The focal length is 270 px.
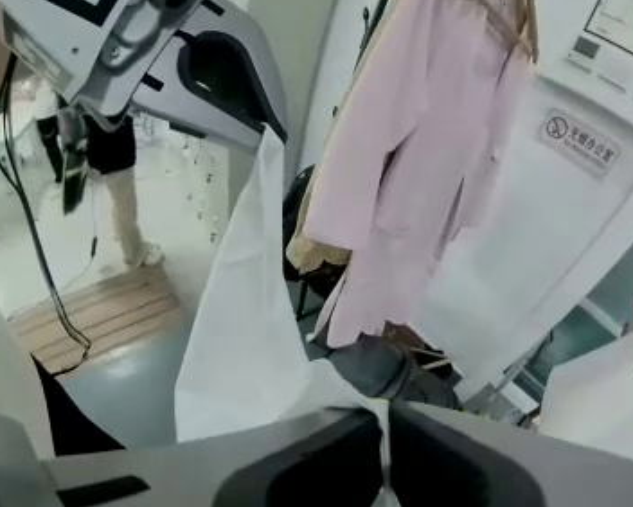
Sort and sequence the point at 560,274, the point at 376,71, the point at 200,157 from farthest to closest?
the point at 200,157, the point at 560,274, the point at 376,71

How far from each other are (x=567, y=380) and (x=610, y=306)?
74.9 centimetres

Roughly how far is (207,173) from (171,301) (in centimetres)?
78.6

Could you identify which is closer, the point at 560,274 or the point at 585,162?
the point at 585,162

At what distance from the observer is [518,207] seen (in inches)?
29.39

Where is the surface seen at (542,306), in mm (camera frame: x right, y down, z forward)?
(784, 186, 730)

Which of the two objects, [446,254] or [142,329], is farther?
[142,329]

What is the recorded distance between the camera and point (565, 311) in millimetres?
658

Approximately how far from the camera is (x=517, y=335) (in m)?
0.83

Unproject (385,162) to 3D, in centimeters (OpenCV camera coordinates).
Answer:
(11.6, -16.1, 45.3)

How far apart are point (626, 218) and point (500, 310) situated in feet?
1.86

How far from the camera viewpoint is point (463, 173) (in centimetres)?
60.0

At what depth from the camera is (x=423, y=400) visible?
735mm

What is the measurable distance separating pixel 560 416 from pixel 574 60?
0.94 meters

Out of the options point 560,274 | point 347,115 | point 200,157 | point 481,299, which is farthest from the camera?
point 200,157

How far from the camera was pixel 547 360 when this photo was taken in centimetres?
102.0

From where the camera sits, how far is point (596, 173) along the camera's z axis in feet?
1.69

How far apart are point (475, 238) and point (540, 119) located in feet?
1.59

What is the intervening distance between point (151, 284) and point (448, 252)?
1700 millimetres

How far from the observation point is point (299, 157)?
1629mm

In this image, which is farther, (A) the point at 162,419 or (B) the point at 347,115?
(A) the point at 162,419

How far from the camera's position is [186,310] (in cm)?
152.9

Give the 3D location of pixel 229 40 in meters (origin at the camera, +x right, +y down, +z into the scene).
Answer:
(-0.065, -0.140, 0.161)
